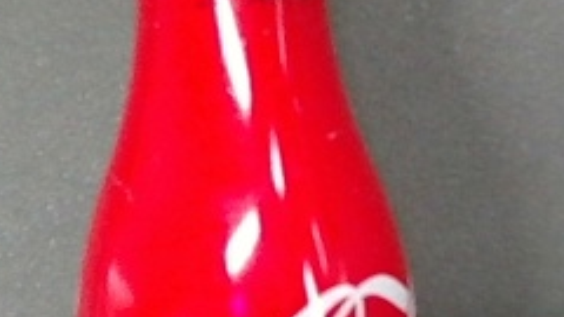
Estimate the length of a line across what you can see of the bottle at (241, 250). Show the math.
Physical span ≈ 4.4 cm
Edges: (86, 261), (400, 240)
Span in the image = √((400 - 86)² + (261 - 240)²) = 315 px
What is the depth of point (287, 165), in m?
0.120
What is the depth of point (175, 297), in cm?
11.6
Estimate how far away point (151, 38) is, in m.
0.126
